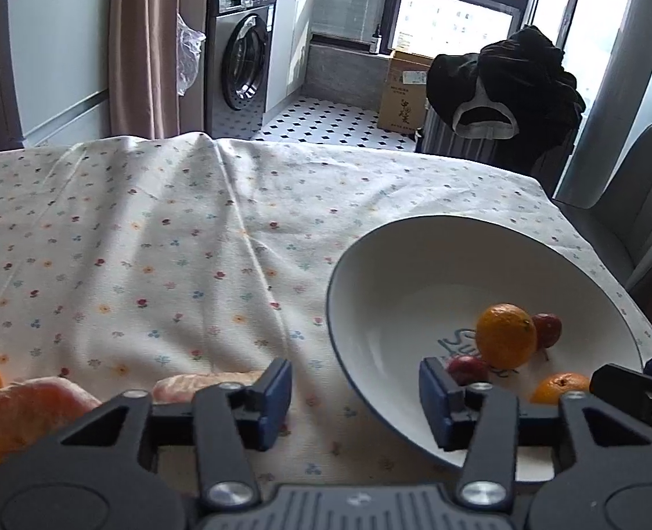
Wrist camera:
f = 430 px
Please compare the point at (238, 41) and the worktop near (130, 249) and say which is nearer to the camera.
The worktop near (130, 249) is closer.
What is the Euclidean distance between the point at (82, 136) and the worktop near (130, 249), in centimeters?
Close to 87.7 centimeters.
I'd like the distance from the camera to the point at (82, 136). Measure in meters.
The depth is 0.954 meters.
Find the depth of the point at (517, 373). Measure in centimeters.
About 24.8 centimeters from the camera.
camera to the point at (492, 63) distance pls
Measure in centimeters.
About 101.7 centimeters from the camera.
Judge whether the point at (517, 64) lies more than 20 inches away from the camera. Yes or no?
Yes.
